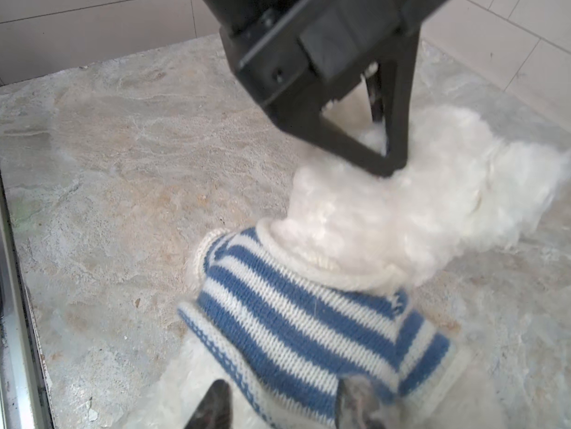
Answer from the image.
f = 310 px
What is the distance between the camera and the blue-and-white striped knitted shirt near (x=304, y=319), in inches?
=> That's 6 in.
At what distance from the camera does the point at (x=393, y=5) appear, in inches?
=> The depth is 3 in.
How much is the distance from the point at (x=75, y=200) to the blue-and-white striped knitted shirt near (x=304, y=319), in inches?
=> Around 13 in, point to point.
